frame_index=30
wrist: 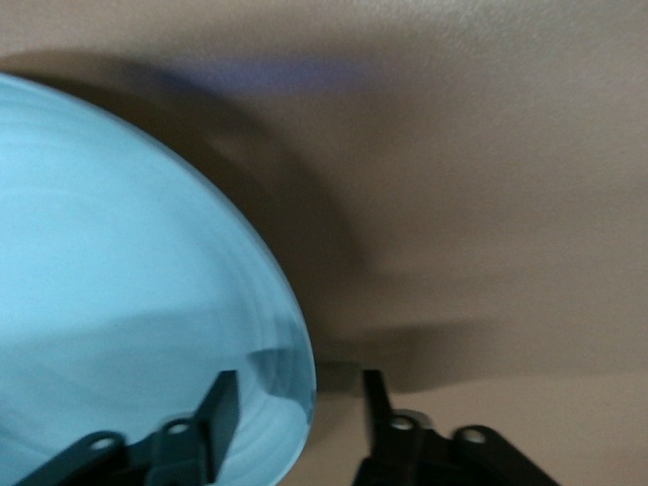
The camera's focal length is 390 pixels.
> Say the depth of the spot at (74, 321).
0.163 m
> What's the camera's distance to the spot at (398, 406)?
0.174 m
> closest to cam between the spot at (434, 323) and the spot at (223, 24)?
the spot at (223, 24)
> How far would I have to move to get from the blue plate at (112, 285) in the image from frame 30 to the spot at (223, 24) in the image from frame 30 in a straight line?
0.104 m
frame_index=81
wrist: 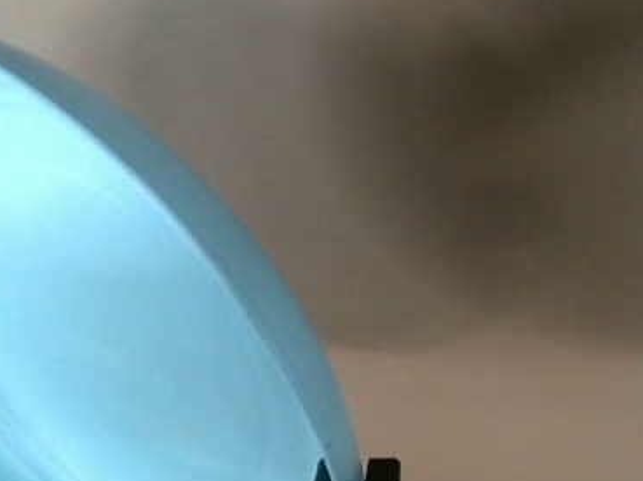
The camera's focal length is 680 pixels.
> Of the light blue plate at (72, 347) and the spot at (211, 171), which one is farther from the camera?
the spot at (211, 171)
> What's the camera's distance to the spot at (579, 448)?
0.338 m
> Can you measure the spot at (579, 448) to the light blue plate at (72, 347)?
0.254 m
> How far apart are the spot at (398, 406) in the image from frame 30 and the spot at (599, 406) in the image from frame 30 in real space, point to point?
0.083 m
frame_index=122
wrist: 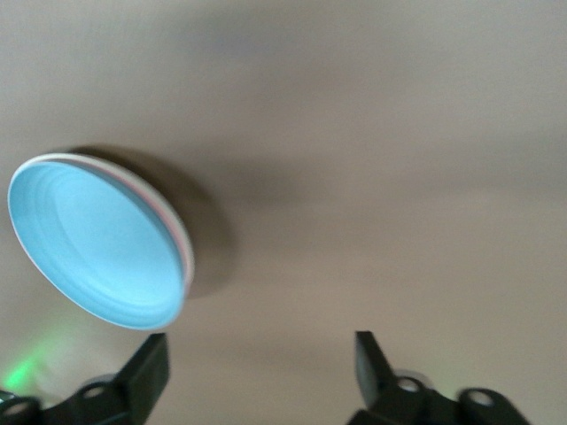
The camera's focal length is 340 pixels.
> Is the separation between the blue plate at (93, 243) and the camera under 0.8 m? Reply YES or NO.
YES
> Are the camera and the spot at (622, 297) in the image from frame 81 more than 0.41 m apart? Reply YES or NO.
NO
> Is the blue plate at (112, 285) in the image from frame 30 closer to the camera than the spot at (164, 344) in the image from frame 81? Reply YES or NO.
YES
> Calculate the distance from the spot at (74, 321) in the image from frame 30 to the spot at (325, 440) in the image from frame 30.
0.125 m
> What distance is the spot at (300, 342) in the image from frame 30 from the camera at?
0.143 m
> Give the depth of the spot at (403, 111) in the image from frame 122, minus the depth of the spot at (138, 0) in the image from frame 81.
-0.058 m
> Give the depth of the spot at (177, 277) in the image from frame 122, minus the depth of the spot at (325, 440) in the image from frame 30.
0.147 m
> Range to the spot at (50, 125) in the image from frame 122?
0.327 m
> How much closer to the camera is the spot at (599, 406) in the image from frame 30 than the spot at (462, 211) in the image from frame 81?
0.124 m
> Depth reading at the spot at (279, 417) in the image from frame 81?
0.185 m
